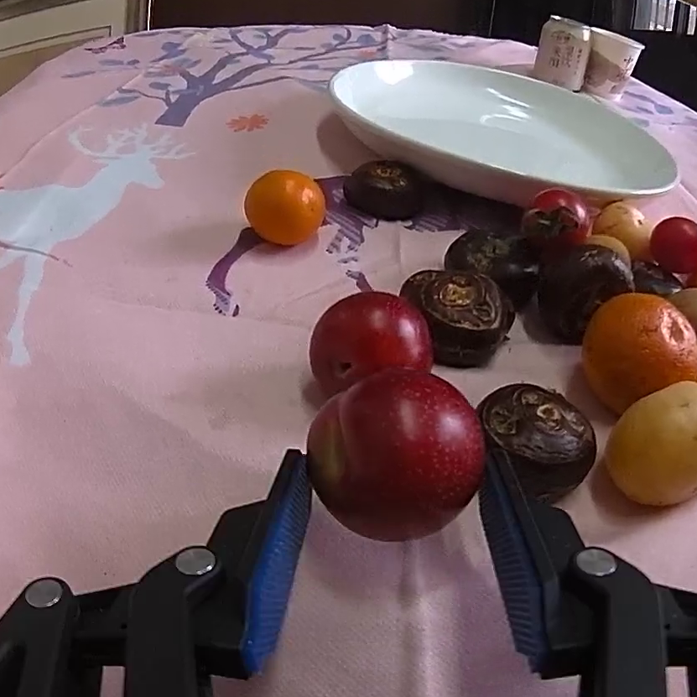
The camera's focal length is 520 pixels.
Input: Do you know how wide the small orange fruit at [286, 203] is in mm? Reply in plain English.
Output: About 37 mm.
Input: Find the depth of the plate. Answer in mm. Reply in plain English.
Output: 371 mm.
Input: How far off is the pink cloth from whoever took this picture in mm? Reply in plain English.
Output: I'd estimate 158 mm.
